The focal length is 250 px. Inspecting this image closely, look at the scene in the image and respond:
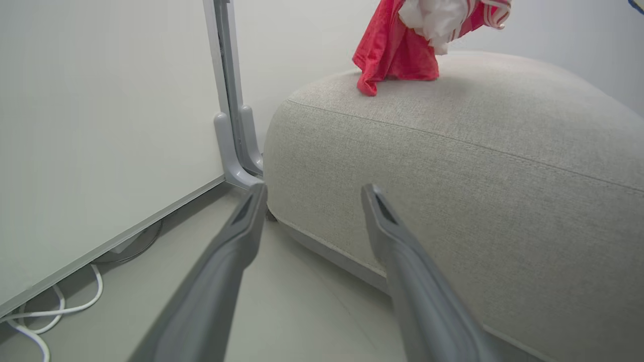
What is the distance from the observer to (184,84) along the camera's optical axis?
0.486m

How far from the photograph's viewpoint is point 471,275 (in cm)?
28.0

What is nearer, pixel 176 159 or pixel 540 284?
pixel 540 284

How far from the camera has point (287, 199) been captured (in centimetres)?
42.2

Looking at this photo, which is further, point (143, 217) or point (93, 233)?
point (143, 217)

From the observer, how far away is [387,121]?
30.2 cm

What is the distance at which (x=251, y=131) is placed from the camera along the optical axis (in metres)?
0.683

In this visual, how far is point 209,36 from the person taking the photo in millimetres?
501

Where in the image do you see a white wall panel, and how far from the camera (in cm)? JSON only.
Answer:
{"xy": [100, 125], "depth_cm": 38.6}

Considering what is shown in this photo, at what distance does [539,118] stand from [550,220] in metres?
0.118

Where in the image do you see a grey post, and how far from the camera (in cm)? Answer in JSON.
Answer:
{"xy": [232, 100], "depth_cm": 61.1}

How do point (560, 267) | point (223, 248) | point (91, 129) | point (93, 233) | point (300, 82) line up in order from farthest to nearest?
point (300, 82), point (93, 233), point (91, 129), point (560, 267), point (223, 248)

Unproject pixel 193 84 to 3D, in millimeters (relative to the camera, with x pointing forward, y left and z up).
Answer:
(504, 265, 187)

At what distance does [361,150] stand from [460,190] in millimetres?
120

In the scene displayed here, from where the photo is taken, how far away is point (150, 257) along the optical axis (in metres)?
0.516

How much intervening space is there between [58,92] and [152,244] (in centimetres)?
35.1

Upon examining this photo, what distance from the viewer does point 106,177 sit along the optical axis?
1.363 ft

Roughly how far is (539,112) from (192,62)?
1.884 ft

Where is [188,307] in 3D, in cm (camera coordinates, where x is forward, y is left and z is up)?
(5.7, 3.1, -3.2)

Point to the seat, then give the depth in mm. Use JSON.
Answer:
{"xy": [453, 151], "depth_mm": 261}
